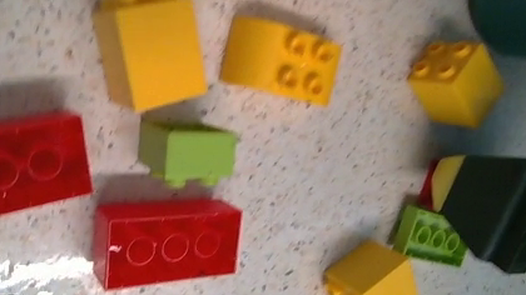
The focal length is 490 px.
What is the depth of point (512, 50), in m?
0.297
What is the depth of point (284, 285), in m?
0.278
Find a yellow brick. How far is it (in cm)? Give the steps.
Pixel: (273, 58)
Opposite edges: (273, 92), (289, 27)
Size in the image = sqrt((289 - 273)**2 + (92 - 27)**2) = 67 px
Physical size ~ 3.1 cm
Depth = focal length * physical size / size in the image = 490 * 3.1 / 67 = 22.7 cm
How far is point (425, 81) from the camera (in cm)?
27.9
